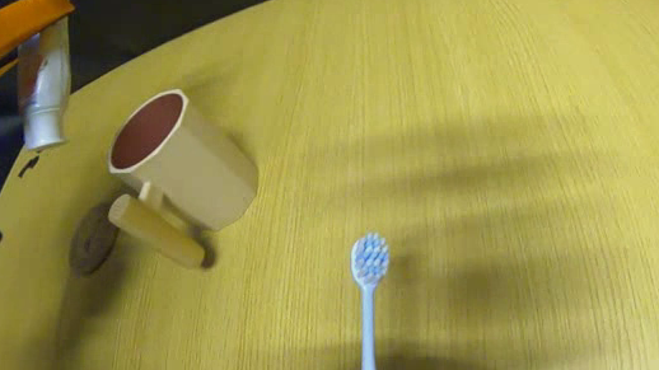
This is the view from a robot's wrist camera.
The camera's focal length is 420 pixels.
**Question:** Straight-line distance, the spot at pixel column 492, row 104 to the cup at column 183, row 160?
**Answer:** roughly 234 millimetres

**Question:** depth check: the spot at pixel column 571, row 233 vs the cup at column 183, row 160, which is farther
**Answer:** the cup at column 183, row 160

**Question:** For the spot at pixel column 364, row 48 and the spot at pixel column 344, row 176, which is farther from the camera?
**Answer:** the spot at pixel column 364, row 48

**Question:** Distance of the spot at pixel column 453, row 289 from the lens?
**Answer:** roughly 229 millimetres

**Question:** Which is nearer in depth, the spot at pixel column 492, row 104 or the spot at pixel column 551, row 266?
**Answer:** the spot at pixel column 551, row 266

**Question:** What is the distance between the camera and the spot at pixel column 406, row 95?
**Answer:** roughly 333 millimetres

